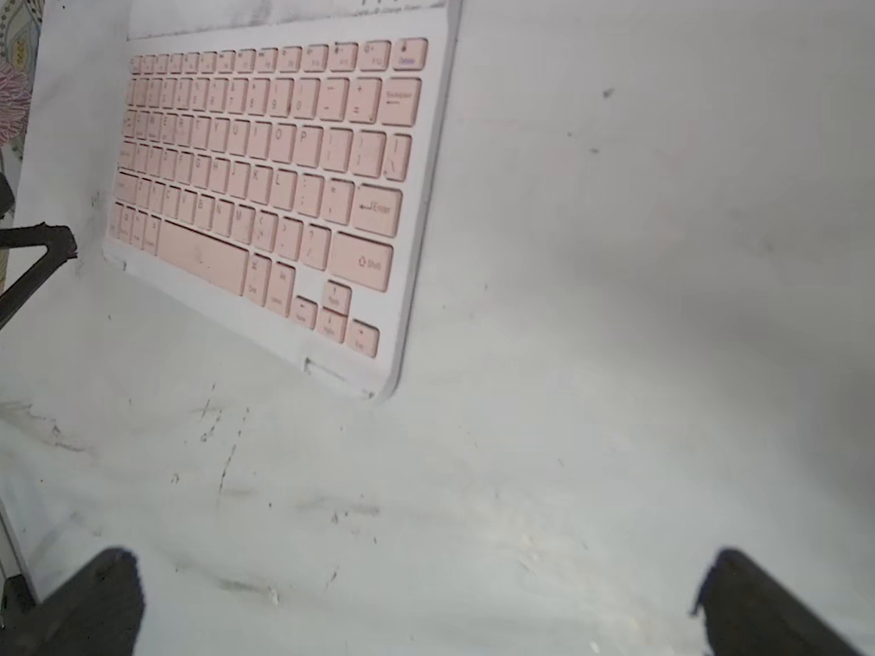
Question: I need the distance from the fingertips to the pink keypad near (277, 156). Use cm. Leave out the unit.
Answer: 18.0

